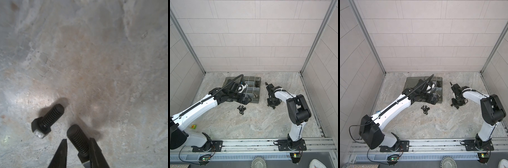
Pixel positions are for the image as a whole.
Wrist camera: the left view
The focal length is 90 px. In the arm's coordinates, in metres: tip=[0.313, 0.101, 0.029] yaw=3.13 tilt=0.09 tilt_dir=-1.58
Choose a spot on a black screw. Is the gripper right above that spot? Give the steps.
Black screw: pixel (76, 141)
Spot straight below the gripper: (76, 144)
Offset right in the image ≈ 0.000 m
Offset up in the image ≈ 0.002 m
Image right, in the arm's axes = (cos(yaw), sin(yaw)) = (cos(3.13), sin(3.13)) = (-1.000, 0.012)
Image up, in the arm's axes = (-sin(yaw), cos(yaw)) = (-0.012, -1.000)
Move = offset right × image right + offset up × image up = 0.000 × (-1.000, 0.012) + 0.002 × (-0.012, -1.000) = (0.000, -0.002) m
Target = tip + move = (0.313, 0.101) + (0.000, -0.002) = (0.313, 0.099) m
Length of the move = √(0.000² + (-0.002)²) = 0.002 m
Lined up (within 0.02 m)? 0.002 < 0.02, so yes
